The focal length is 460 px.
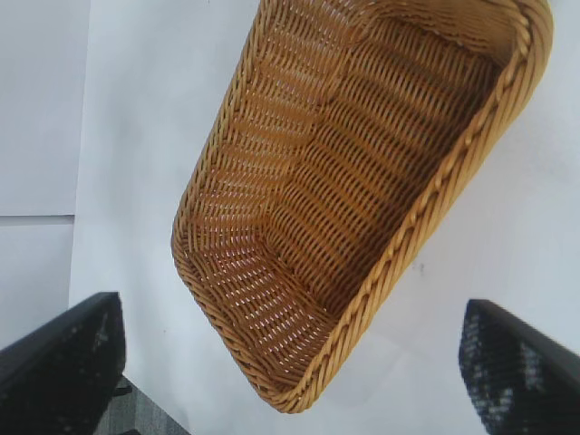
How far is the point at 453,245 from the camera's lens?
302 mm

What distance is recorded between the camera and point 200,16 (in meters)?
0.479

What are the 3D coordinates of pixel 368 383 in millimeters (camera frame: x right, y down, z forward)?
(54, 130, 351)

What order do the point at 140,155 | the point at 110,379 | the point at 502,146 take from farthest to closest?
the point at 140,155 > the point at 502,146 > the point at 110,379

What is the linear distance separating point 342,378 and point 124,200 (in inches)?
15.10

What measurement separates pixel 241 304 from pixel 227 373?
0.158 m

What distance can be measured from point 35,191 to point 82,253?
111 mm

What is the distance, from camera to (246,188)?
380mm

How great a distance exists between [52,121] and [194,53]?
0.298 m

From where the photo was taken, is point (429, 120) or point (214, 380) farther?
point (214, 380)

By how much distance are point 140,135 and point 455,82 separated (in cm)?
40.3

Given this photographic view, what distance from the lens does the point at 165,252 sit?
1.783 ft

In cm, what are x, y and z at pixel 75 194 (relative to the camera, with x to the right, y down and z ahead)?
(-34.2, -3.1, 70.4)

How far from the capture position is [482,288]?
0.290 metres

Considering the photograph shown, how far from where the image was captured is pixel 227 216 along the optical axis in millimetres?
385

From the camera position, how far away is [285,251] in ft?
1.313

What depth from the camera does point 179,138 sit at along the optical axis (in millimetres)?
512

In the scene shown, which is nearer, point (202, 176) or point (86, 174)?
point (202, 176)

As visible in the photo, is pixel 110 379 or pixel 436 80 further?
pixel 436 80

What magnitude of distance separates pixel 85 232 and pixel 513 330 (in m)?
0.688

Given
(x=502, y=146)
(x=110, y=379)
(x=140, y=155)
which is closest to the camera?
(x=110, y=379)

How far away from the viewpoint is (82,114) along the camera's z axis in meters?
0.680

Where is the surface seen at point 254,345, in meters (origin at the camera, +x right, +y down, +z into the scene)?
(-0.030, 0.092, 0.318)
